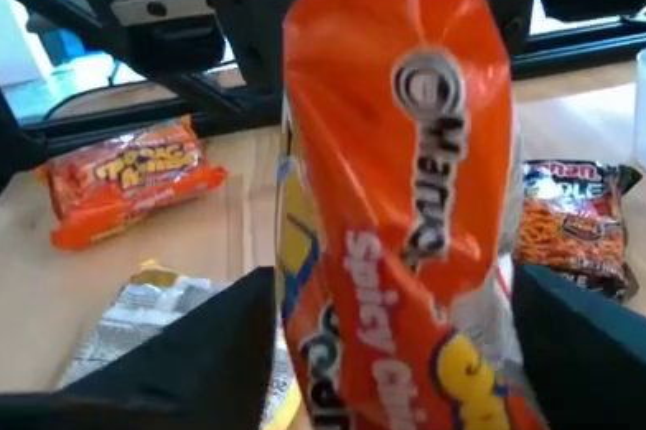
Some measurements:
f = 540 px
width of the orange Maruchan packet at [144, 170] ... 12.2 cm
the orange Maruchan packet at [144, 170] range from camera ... 43.0 cm
